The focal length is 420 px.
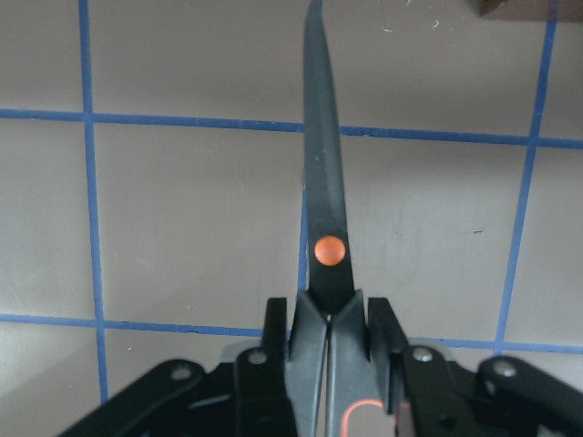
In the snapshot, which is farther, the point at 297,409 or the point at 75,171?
the point at 75,171

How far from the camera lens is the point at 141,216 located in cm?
47.3

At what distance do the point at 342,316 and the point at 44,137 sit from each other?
17.78 inches

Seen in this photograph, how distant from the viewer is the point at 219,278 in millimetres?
482

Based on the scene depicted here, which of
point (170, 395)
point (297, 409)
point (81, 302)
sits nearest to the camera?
point (170, 395)

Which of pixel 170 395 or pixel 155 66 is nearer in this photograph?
pixel 170 395

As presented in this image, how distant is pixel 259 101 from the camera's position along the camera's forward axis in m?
0.454

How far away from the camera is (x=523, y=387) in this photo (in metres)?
0.096

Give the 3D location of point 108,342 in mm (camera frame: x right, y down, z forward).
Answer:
(-220, 148, 496)

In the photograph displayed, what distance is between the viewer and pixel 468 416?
8.3 centimetres

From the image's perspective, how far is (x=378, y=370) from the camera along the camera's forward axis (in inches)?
4.95

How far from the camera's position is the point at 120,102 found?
45.5 centimetres

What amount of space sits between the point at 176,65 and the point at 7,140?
0.207m

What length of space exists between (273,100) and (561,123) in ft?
1.026

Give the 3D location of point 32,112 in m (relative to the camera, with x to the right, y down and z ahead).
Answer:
(-0.288, -0.115, 0.460)

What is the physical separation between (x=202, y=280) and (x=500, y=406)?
1.359ft

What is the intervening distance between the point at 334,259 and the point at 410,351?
43 millimetres

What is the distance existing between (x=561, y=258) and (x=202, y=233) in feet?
1.336

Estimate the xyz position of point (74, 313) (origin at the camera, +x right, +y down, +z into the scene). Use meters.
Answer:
(-0.259, 0.113, 0.493)

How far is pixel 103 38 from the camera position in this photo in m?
0.447

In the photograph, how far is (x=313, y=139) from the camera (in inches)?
5.82

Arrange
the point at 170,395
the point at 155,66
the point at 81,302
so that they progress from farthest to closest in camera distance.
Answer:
the point at 81,302
the point at 155,66
the point at 170,395
